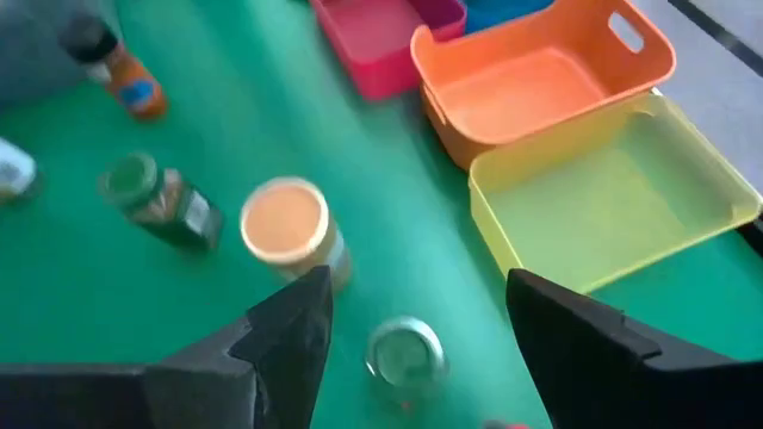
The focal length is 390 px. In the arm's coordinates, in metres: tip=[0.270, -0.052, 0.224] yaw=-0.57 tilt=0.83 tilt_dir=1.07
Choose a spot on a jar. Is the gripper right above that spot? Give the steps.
Jar: at (405, 350)
Going straight down, the gripper lands at: (421, 348)
Gap right in the picture ≈ -0.008 m
Gap up in the picture ≈ 0.000 m
Picture right, in the arm's axes = (cos(yaw), sin(yaw)) = (cos(-0.57), sin(-0.57)) = (0.842, -0.540)
Picture up, in the arm's axes = (-sin(yaw), cos(yaw)) = (0.540, 0.842)
Move = gap right × picture right + gap up × picture up = -0.008 × (0.842, -0.540) + 0.000 × (0.540, 0.842) = (-0.007, 0.004) m
Target = tip + move = (0.270, -0.052) + (-0.007, 0.004) = (0.263, -0.048) m
Distance to move = √((-0.007)² + 0.004²) = 0.008 m
Lined up (within 0.02 m)? 0.008 < 0.02, so yes
